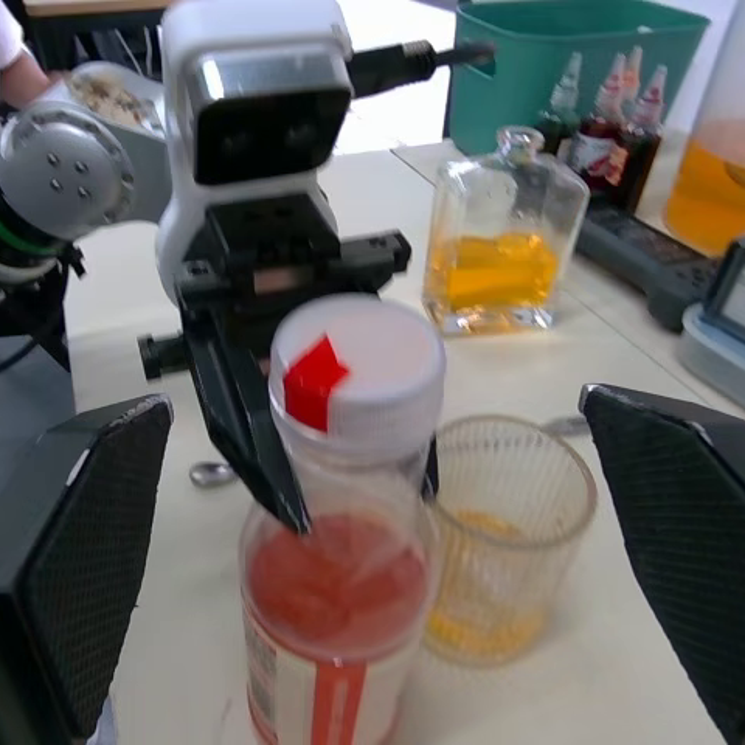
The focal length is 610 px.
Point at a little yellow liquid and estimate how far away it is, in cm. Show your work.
Pixel: (480, 278)
Opposite edges: (426, 281), (553, 281)
Apparent size = 553 - 426 = 127 px
True size ≈ 9.1 cm
Depth = focal length · true size / apparent size = 610 · 9.1 / 127 = 43.7 cm
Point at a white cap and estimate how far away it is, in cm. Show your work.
Pixel: (356, 381)
Opposite edges: (270, 368), (443, 381)
Apparent size = √((443 - 270)² + (381 - 368)²) = 173 px
True size ≈ 3.4 cm
Depth = focal length · true size / apparent size = 610 · 3.4 / 173 = 12.0 cm
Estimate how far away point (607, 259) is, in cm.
50.5
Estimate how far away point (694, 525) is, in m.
0.073
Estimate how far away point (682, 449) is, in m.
0.076
